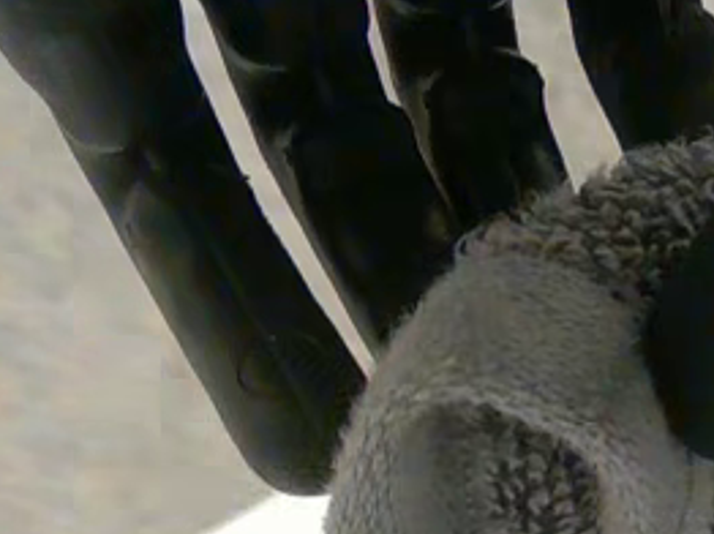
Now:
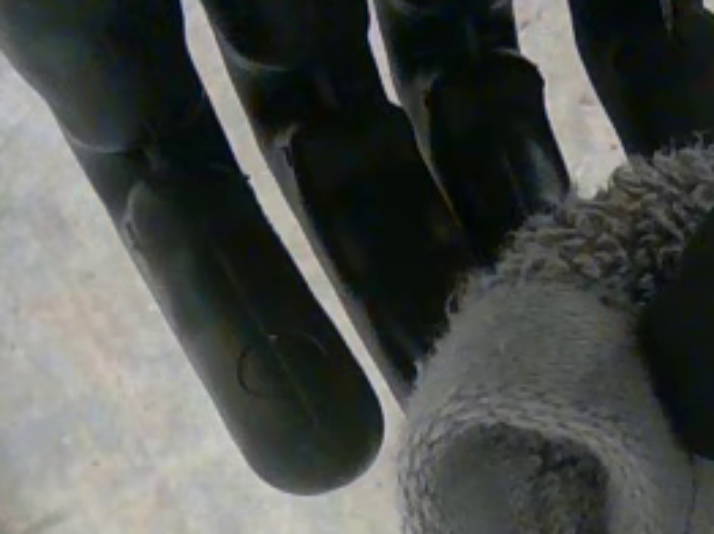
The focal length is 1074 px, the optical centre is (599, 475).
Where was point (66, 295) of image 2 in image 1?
out of view
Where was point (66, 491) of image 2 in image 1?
out of view
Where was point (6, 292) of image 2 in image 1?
out of view
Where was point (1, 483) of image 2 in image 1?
out of view
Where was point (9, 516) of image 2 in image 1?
out of view
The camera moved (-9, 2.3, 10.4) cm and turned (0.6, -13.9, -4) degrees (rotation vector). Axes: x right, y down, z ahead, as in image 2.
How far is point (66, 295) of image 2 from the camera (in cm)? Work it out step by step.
Same point in image 1: out of view, so can't triangulate
Depth ≈ 58.9 cm
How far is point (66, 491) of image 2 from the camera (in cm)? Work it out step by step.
Same point in image 1: out of view, so can't triangulate
Depth ≈ 61.4 cm
